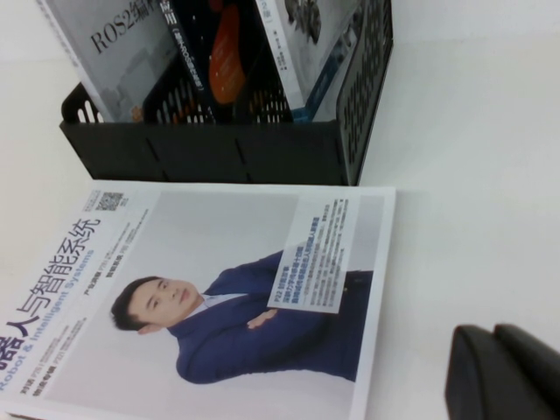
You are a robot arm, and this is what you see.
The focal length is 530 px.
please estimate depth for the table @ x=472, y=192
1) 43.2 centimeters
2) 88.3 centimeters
1) 43.2 centimeters
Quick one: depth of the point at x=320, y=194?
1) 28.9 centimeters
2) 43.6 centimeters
2) 43.6 centimeters
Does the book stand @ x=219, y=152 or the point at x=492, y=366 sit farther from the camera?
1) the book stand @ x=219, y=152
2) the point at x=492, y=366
1) the book stand @ x=219, y=152
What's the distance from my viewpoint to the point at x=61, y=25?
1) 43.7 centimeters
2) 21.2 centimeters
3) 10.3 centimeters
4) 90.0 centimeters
1) 43.7 centimeters
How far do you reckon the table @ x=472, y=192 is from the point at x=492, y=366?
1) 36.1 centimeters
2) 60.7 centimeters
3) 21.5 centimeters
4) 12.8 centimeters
1) 36.1 centimeters
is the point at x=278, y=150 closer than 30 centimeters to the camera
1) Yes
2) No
2) No
